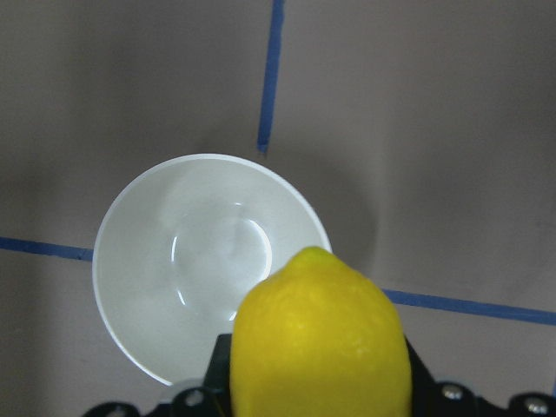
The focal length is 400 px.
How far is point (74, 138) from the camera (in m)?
0.322
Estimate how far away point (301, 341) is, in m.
0.113
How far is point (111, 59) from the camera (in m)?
0.313
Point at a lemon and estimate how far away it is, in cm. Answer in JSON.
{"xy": [319, 347], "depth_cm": 11.1}
